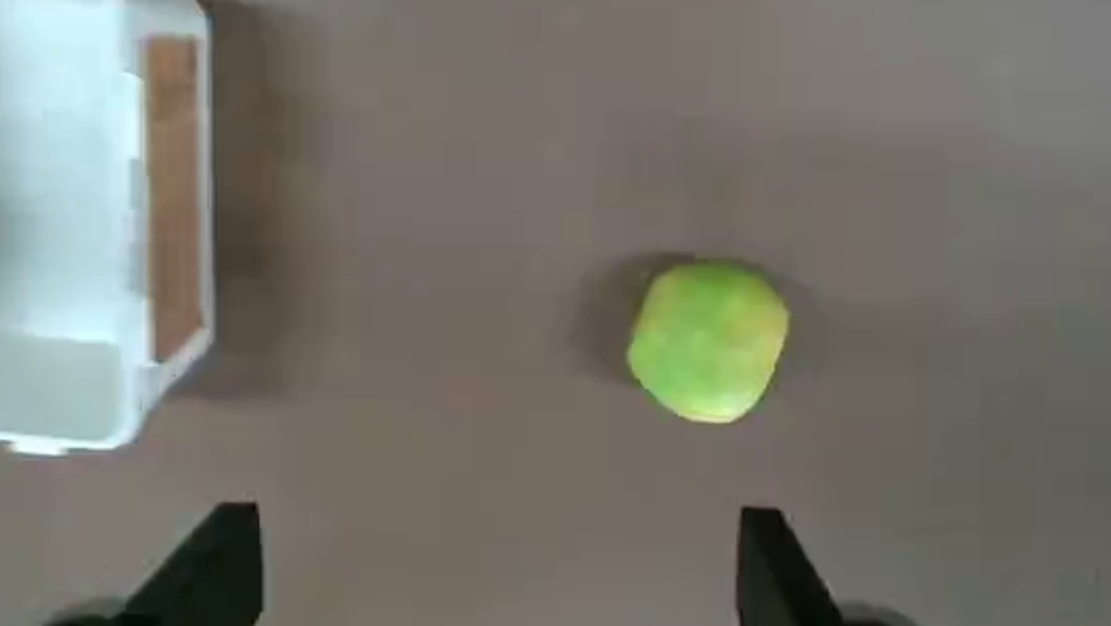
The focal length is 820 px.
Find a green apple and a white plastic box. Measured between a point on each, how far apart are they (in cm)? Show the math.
Green apple: pixel (710, 340), depth: about 39.2 cm
White plastic box: pixel (21, 189), depth: about 45.1 cm
Difference in the image plane: about 38.1 cm
Depth difference = 45.1 - 39.2 = 5.9 cm
Total distance = sqrt(difference in the image plane^2 + depth difference^2) = sqrt(38.1^2 + 5.9^2) = 38.6 cm
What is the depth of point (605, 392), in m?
0.474
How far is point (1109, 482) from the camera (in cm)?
48.1
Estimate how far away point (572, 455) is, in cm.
48.4
